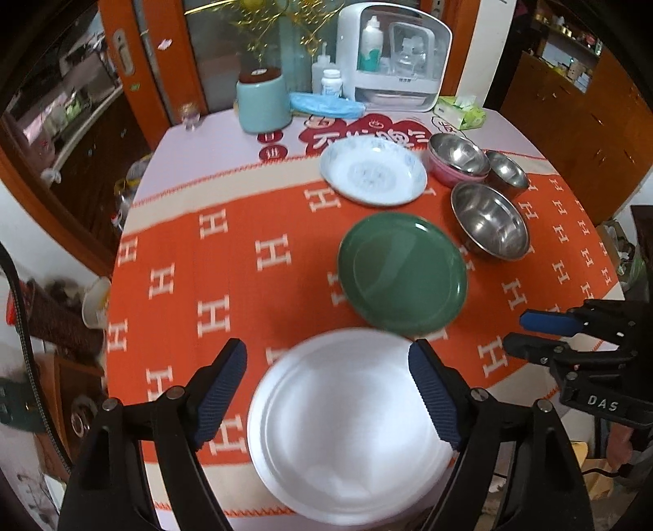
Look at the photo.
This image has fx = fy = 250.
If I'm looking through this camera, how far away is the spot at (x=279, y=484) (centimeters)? about 19.0 centimeters
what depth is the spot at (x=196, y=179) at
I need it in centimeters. about 40.3 centimeters
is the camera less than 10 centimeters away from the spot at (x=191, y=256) no
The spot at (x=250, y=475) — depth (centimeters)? about 20.6 centimeters
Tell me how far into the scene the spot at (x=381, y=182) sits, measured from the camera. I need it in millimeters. about 389 millimeters
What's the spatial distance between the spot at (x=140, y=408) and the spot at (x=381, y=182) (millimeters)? about 417 millimeters
